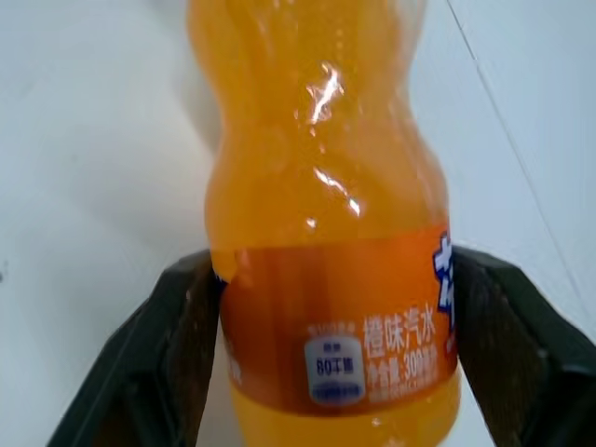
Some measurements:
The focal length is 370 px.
[INFO] the spot at (505, 272) z distance from camera (inches): 2.8
[INFO] 3D distance between the spot at (301, 81) and the spot at (209, 195) (inches): 1.3
[INFO] distance camera to the spot at (349, 398) (inches): 2.7
[INFO] the spot at (301, 81) camera depth (inches): 3.0
[INFO] camera-to-spot at (209, 195) distance (inches): 3.3
[INFO] measured depth of the spot at (323, 381) (inches): 2.7
[INFO] d(the spot at (169, 275), the spot at (505, 272)) (inches): 2.7
